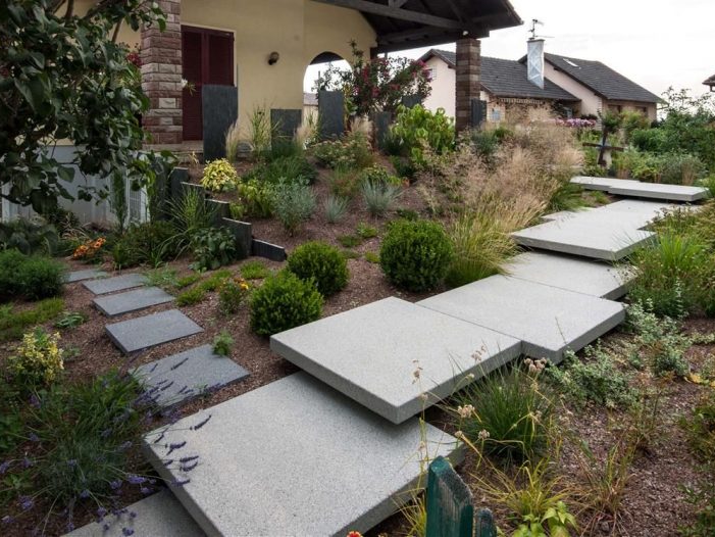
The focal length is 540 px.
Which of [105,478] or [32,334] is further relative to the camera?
[32,334]

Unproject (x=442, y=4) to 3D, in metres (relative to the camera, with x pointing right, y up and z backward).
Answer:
(1.61, 5.02, -10.20)

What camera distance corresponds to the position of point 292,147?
6.16 meters

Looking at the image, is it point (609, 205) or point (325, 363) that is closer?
point (325, 363)

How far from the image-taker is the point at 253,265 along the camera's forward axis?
4358mm

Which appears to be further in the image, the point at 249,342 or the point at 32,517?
the point at 249,342

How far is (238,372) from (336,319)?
2.26 ft

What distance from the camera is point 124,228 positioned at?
21.3 feet

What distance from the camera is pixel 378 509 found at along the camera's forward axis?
1902mm

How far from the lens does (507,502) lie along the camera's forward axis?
1.91 metres

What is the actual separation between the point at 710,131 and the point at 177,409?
1026 centimetres

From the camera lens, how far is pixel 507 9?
361 inches

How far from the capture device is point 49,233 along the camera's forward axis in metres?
2.07

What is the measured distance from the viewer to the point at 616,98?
2843 centimetres

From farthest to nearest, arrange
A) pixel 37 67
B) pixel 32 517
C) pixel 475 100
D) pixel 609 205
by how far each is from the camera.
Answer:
pixel 475 100 > pixel 609 205 > pixel 32 517 > pixel 37 67

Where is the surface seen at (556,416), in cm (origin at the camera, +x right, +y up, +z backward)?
(88, -65, -238)

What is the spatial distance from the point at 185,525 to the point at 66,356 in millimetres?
1599

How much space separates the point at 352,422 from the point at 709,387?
1688mm

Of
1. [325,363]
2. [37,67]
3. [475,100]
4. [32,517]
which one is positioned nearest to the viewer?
[37,67]

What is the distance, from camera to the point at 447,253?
151 inches

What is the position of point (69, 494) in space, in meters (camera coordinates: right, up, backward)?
(-1.08, -0.85, -2.02)

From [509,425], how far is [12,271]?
4.02 meters

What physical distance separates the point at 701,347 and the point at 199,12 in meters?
8.77
